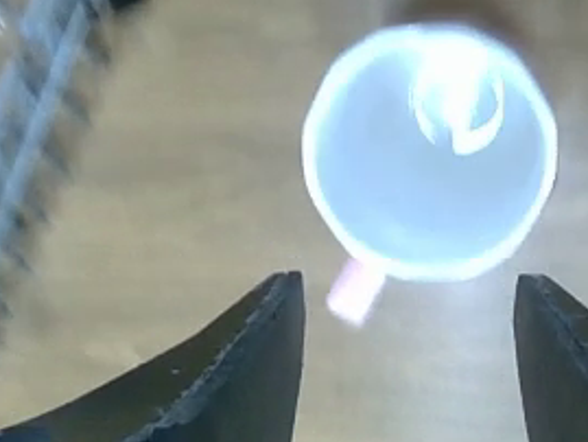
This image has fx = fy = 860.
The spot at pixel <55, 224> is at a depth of 18 inches.
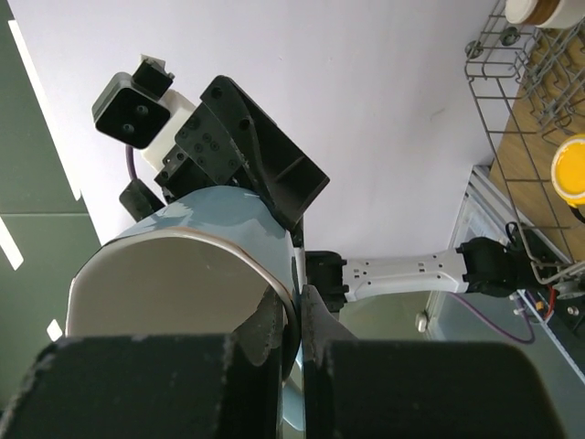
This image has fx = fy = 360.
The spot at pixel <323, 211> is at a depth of 35 inches.
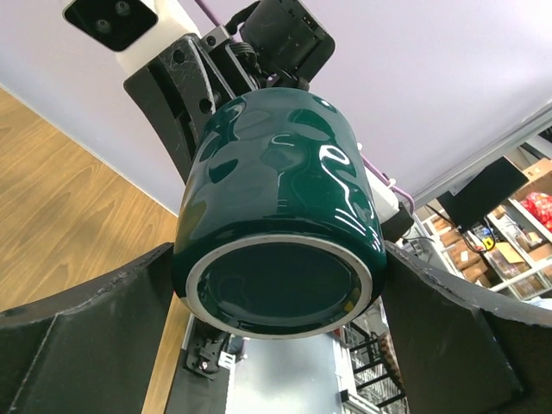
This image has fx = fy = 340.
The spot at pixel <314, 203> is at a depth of 4 inches.
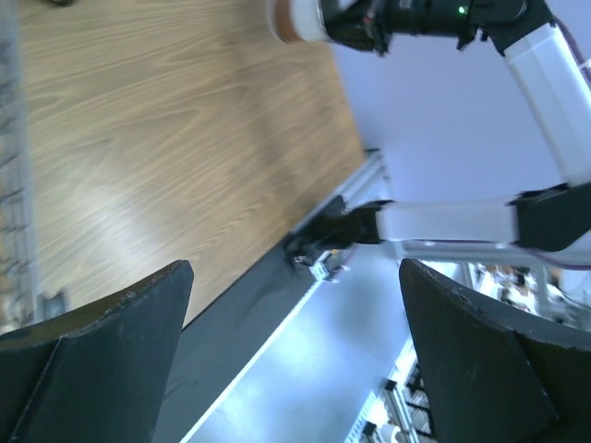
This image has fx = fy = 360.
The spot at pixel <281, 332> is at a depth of 24 inches.
